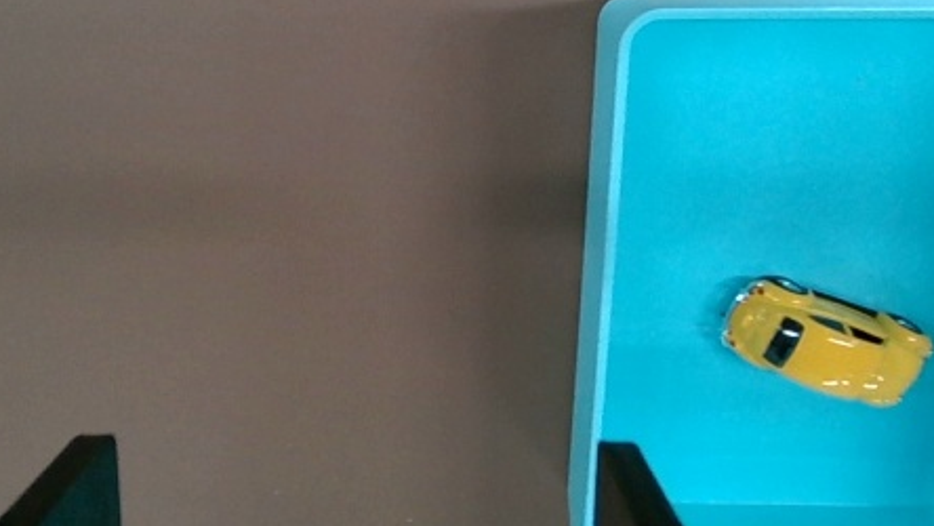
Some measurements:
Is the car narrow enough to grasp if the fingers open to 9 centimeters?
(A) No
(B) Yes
B
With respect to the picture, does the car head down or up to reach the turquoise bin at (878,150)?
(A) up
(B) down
A
